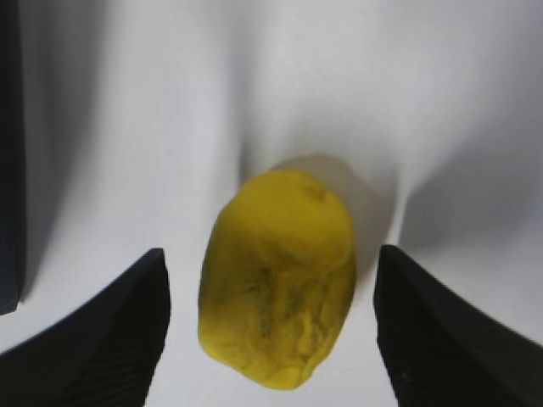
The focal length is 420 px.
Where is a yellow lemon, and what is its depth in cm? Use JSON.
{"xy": [280, 267], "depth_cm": 9.5}
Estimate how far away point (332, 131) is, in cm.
12.3
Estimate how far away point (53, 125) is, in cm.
15.8
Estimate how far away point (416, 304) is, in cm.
9.0
